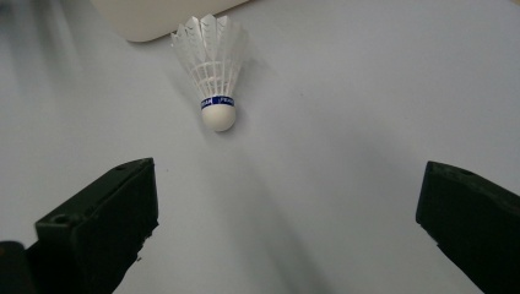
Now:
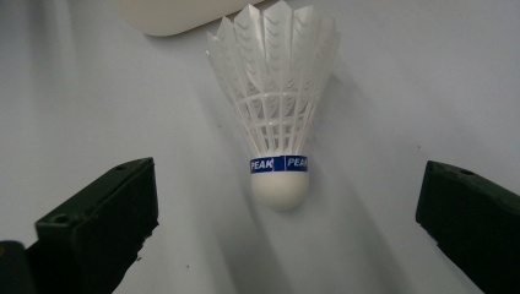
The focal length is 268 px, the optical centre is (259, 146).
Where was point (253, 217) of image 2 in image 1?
[206, 140]
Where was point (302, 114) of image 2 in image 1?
[228, 74]
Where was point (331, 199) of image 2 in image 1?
[252, 125]
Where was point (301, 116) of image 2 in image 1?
[227, 75]
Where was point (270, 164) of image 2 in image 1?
[210, 101]
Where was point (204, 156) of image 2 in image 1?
[174, 111]
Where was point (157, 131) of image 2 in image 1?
[142, 100]
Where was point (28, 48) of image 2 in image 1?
[41, 56]
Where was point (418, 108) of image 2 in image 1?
[303, 73]
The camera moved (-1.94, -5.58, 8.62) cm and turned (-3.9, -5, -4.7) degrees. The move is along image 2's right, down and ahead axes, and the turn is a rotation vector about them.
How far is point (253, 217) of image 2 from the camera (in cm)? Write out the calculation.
Match in image 1: (206, 140)
Lens distortion: small
With the camera's turn undone = (206, 140) rotated by (3.9, 5, 4.7) degrees = (231, 119)
Parallax in y = 119 − 217 = -98 px
Pixels from centre = 119 − 146 = -27 px
Depth = (focal length × move down − pixels from centre × move ahead) ÷ parallax = (268 × (-5.58) − (-27) × 8.62) ÷ (-98) = (-1495.44 − (-232.74)) ÷ (-98) = -1262.7 ÷ (-98) = 12.9 cm
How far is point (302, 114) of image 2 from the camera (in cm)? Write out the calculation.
Match in image 1: (228, 74)
Lens distortion: small
With the camera's turn undone = (228, 74) rotated by (3.9, 5, 4.7) degrees = (258, 53)
Parallax in y = 53 − 114 = -61 px
Pixels from centre = 53 − 146 = -93 px
Depth = (focal length × move down − pixels from centre × move ahead) ÷ parallax = (268 × (-5.58) − (-93) × 8.62) ÷ (-61) = (-1495.44 − (-801.66)) ÷ (-61) = -693.78 ÷ (-61) = 11.4 cm
